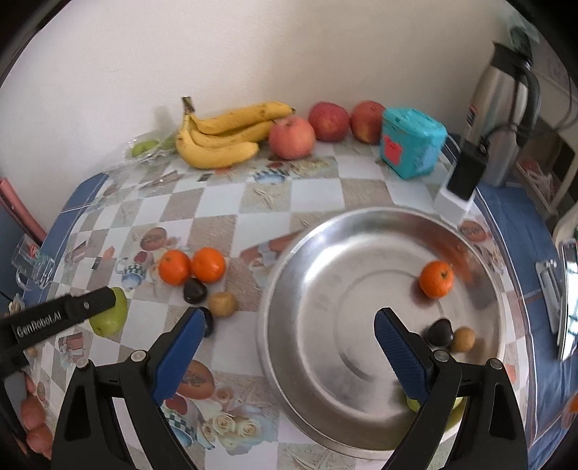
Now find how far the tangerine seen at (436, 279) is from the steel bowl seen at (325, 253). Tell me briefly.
approx 4.4 inches

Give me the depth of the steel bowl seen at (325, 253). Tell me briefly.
8.6 inches, roughly.

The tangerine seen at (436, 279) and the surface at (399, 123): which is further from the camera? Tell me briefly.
The surface at (399, 123) is more distant.

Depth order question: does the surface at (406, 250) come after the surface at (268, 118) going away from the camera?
No

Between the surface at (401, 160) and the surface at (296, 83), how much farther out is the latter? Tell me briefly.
Looks like 3.1 inches.

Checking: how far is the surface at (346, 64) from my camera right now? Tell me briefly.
Approximately 11.7 inches.

